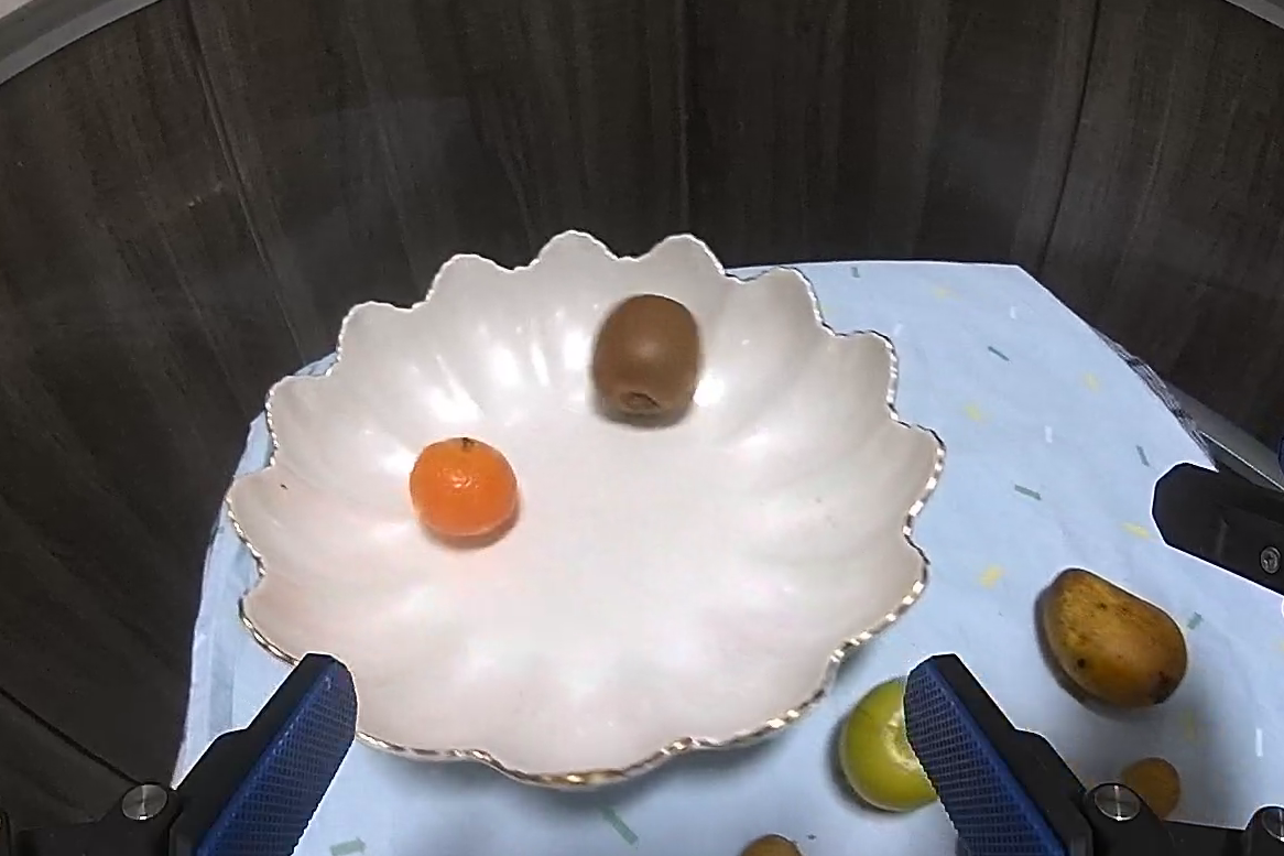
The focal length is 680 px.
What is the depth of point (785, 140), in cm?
57.0
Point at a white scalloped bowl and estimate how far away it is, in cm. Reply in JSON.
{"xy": [683, 582], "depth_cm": 28.0}
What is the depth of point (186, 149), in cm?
32.4
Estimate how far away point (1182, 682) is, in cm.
21.9
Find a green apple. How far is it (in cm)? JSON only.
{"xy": [879, 760], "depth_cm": 19.4}
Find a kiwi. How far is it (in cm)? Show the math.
Pixel: (646, 348)
Endpoints: (637, 418), (657, 295)
Span in the image = sqrt((657 - 637)^2 + (418 - 295)^2) = 125 px
Real span ≈ 6.1 cm
Distance from the camera = focal length * real span / span in the image = 680 * 6.1 / 125 = 33.2 cm
